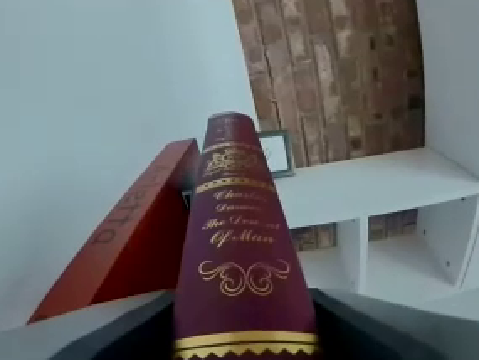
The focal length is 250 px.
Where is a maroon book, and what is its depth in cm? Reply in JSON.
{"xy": [244, 308], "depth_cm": 8.2}
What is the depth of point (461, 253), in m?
0.438
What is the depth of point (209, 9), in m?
0.506
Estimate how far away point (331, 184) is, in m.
0.521
